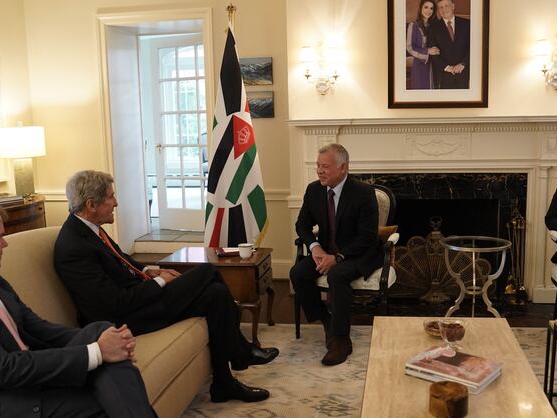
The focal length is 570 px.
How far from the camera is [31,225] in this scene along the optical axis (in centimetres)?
492

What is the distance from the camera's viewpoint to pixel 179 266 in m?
3.34

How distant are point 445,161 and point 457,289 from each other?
0.98 metres

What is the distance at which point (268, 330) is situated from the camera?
150 inches

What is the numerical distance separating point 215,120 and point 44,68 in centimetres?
221

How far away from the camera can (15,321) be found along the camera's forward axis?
2.04 m

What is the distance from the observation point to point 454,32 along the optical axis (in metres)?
4.17

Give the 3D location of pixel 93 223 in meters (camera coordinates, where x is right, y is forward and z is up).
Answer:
(-0.82, 2.61, -0.06)

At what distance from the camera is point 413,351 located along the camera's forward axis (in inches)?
90.5

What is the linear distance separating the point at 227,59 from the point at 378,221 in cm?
171

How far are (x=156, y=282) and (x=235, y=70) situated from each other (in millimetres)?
2073

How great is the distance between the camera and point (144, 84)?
648 centimetres

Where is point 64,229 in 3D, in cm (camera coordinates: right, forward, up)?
(-93, 257, -9)

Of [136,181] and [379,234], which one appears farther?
[136,181]

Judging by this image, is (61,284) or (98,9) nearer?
(61,284)

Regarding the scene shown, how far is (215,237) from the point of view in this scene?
4186 mm

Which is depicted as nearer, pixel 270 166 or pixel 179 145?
pixel 270 166

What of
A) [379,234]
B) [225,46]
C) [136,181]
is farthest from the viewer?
[136,181]

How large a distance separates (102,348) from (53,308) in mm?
629

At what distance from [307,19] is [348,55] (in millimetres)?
416

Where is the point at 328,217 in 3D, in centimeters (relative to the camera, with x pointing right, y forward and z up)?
(32, 362, -5)

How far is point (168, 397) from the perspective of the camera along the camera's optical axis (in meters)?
2.37

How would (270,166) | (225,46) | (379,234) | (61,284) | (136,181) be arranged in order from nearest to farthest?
1. (61,284)
2. (379,234)
3. (225,46)
4. (270,166)
5. (136,181)
